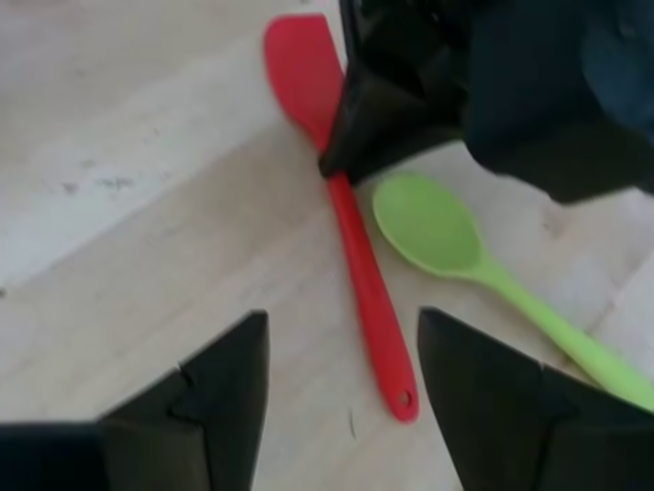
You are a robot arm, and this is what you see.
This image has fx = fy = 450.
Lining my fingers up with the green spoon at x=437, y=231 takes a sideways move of 5.5 cm to the right.
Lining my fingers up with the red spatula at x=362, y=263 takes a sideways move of 1.9 cm to the right.
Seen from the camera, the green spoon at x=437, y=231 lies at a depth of 21.2 cm.
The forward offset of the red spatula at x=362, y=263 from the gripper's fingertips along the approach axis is 9.1 cm.
